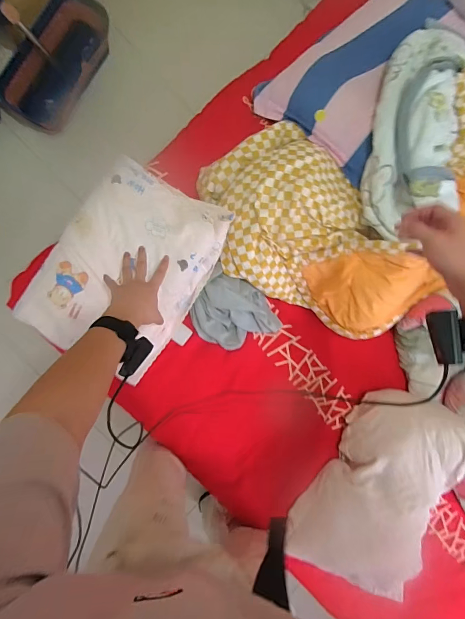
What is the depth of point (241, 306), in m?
0.886
